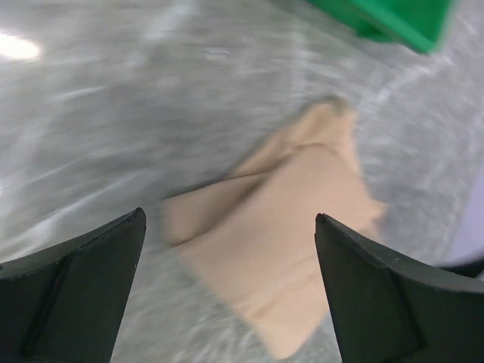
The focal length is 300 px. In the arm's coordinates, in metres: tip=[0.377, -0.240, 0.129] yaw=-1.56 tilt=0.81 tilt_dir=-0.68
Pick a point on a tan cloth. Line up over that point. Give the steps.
Tan cloth: pixel (237, 252)
Spot straight below the gripper: (155, 170)
Gap right in the picture ≈ 0.069 m
Gap up in the picture ≈ -0.088 m
Picture right, in the arm's axes = (cos(yaw), sin(yaw)) = (cos(-1.56), sin(-1.56)) = (0.011, -1.000)
Picture up, in the arm's axes = (-sin(yaw), cos(yaw)) = (1.000, 0.011)
Move = gap right * picture right + gap up * picture up = 0.069 * (0.011, -1.000) + (-0.088) * (1.000, 0.011) = (-0.087, -0.070) m
Goal = tip + move = (0.377, -0.240) + (-0.087, -0.070) = (0.290, -0.310) m
Length of the move = sqrt((-0.087)^2 + (-0.070)^2) = 0.112 m
Already lined up (within 0.02 m)? 0.112 >= 0.02, so no
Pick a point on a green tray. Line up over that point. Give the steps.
Green tray: pixel (383, 24)
Spot straight below the gripper: (155, 170)
Gap right in the picture ≈ 0.178 m
Gap up in the picture ≈ 0.118 m
Picture right, in the arm's axes = (cos(yaw), sin(yaw)) = (cos(-1.56), sin(-1.56)) = (0.011, -1.000)
Picture up, in the arm's axes = (-sin(yaw), cos(yaw)) = (1.000, 0.011)
Move = gap right * picture right + gap up * picture up = 0.178 * (0.011, -1.000) + 0.118 * (1.000, 0.011) = (0.120, -0.177) m
Goal = tip + move = (0.377, -0.240) + (0.120, -0.177) = (0.497, -0.417) m
Length of the move = sqrt(0.120^2 + (-0.177)^2) = 0.214 m
Already lined up (within 0.02 m)? 0.214 >= 0.02, so no
